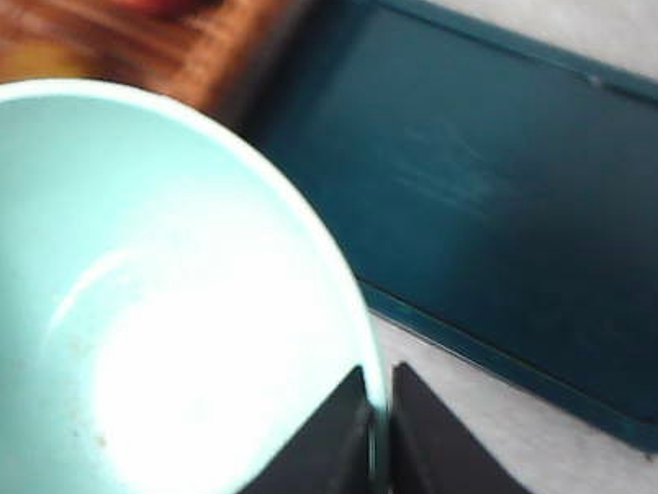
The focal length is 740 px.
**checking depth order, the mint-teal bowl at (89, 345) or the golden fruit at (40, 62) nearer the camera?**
mint-teal bowl

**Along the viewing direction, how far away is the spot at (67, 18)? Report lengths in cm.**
45.0

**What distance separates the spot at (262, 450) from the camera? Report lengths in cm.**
16.9

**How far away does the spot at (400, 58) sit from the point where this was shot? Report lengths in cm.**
39.3

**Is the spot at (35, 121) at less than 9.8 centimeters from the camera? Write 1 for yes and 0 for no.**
0

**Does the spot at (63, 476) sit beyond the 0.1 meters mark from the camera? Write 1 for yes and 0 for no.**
1

